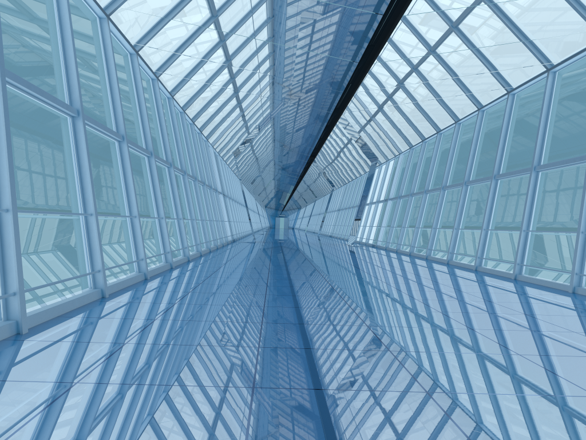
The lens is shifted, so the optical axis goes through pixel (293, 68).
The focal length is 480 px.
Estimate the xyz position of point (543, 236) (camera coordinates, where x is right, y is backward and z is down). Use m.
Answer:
(16.17, -31.28, 10.84)

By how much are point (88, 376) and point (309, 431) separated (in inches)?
57.7

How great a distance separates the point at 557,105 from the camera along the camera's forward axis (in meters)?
37.7

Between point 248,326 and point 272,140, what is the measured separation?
1372 centimetres

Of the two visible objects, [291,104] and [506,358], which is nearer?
[506,358]

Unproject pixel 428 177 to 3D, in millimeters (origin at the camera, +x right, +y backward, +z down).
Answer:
(5092, -18227, 4076)

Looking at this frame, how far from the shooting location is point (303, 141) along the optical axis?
1688 cm

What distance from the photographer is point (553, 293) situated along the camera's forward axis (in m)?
7.73

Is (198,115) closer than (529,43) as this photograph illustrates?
No

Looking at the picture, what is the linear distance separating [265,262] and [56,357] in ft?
29.4

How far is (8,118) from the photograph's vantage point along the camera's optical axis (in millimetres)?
4435

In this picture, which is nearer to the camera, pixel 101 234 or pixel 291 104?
pixel 291 104

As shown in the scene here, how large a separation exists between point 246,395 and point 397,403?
2.69ft

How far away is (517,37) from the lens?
818 cm

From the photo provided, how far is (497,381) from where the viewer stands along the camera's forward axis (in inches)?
120

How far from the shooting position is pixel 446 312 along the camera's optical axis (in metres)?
5.56

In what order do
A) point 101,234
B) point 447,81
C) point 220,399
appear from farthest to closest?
point 101,234
point 447,81
point 220,399

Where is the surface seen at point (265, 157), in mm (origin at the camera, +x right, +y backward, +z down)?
(-1317, -23478, 4307)

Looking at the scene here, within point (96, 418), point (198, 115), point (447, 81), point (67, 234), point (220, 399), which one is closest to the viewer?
point (96, 418)

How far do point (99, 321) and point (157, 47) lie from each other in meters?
6.47

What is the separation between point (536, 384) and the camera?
120 inches

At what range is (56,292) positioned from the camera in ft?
84.4

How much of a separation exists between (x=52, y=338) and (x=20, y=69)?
37483 millimetres
